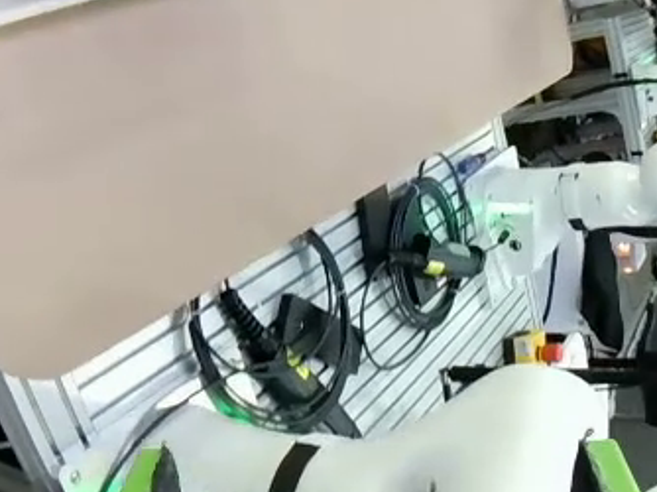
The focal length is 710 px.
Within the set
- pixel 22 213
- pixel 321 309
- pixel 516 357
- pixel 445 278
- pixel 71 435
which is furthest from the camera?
pixel 516 357

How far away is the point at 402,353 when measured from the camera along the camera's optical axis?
986mm

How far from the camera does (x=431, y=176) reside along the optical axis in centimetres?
108.3

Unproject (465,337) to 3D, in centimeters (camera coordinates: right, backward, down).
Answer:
(22.1, -113.6, 14.9)

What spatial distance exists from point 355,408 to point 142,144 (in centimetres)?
51.6

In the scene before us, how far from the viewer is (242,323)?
730 mm

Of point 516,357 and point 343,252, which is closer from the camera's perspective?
point 343,252

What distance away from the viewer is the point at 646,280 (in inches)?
123.25

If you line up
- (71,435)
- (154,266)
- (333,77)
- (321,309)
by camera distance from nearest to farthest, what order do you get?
(154,266)
(71,435)
(333,77)
(321,309)

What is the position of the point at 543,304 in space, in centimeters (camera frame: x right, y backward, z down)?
(44.1, -141.5, 11.9)

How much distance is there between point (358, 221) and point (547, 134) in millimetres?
2153

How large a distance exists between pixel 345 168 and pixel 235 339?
21.2 centimetres

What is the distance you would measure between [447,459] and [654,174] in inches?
28.65

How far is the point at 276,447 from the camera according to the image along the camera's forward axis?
0.567 metres

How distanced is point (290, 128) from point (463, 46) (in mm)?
370

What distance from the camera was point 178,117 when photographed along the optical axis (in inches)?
20.12

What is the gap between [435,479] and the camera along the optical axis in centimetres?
48.1

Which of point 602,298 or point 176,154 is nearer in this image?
point 176,154

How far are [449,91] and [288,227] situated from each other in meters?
0.345

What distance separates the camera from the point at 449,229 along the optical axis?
3.658 feet

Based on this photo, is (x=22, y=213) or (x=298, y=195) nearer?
(x=22, y=213)

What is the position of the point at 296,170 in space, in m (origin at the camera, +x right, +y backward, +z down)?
(-0.028, -0.612, -0.065)

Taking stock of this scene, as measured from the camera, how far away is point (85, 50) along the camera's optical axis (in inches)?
17.64
